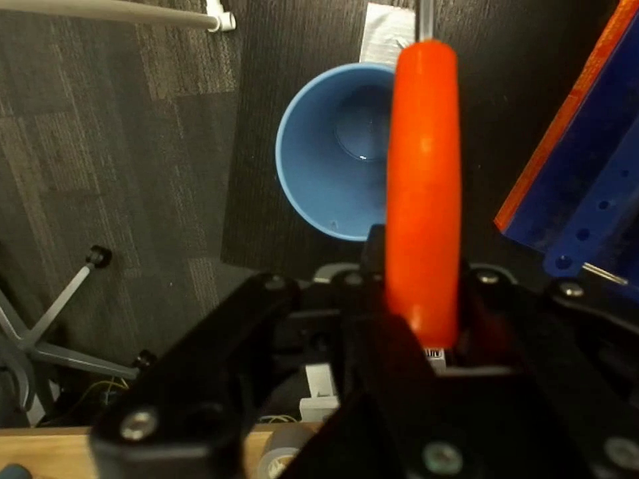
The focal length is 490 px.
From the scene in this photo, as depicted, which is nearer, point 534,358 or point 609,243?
point 534,358

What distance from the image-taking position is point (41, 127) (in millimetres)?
1430

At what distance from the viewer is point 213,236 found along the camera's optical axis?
1460 millimetres

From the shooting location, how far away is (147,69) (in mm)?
1328

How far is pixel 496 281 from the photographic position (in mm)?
133

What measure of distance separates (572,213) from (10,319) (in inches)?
66.32

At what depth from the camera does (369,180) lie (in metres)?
0.36

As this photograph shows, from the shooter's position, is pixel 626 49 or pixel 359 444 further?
pixel 626 49

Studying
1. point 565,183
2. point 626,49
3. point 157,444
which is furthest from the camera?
point 565,183

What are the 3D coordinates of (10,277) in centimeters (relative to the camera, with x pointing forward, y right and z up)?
(164.3, -103.1, -12.7)

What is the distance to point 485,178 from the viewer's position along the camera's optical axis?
37.7cm

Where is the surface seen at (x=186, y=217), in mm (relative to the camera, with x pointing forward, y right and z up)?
(1459, -396, 65)

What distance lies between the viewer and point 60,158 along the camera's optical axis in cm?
145.7

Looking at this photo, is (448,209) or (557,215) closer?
(448,209)

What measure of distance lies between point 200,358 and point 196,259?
4.708ft

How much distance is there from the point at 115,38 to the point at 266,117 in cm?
114.7

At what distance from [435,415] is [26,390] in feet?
4.99

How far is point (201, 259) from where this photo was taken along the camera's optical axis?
1.49 metres

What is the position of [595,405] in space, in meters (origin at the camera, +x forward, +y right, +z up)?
(0.080, 0.045, -0.027)

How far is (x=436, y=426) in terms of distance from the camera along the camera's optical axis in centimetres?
7.6

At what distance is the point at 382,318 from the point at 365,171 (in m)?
0.28

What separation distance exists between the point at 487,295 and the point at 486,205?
0.28 meters

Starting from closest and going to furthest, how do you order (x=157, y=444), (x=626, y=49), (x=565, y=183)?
(x=157, y=444)
(x=626, y=49)
(x=565, y=183)
